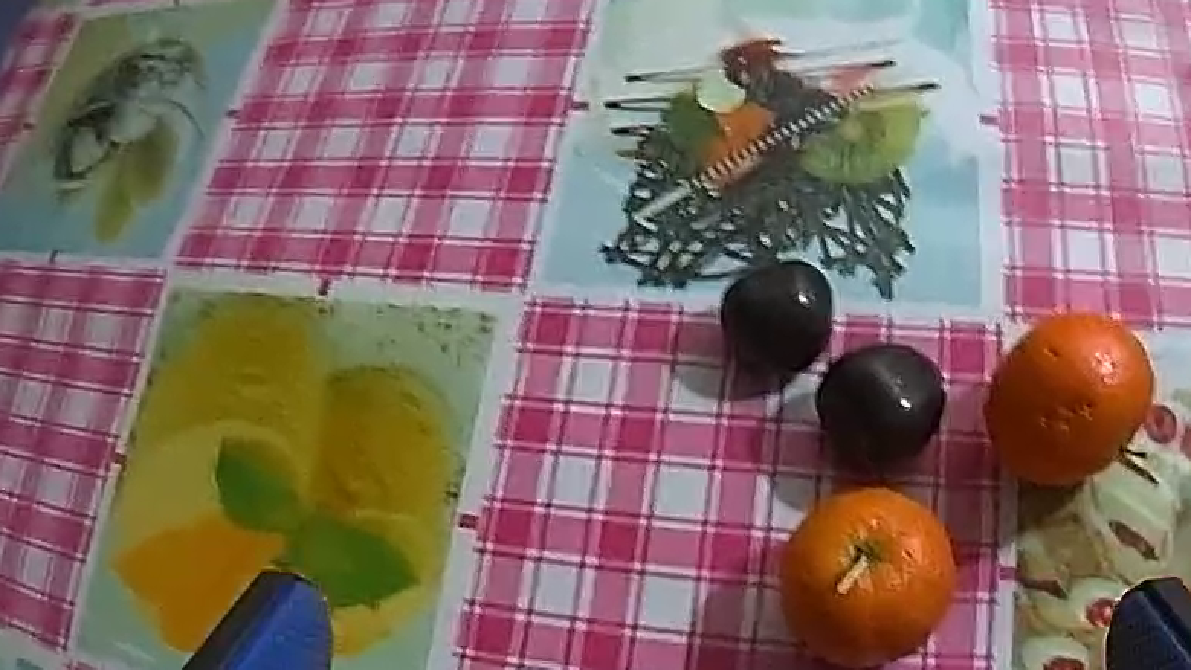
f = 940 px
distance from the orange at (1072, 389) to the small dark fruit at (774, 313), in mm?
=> 70 mm.
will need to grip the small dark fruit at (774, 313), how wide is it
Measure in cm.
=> 2.5 cm.
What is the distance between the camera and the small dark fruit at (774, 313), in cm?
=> 21.4 cm.
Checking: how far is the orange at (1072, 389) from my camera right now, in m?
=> 0.178 m.
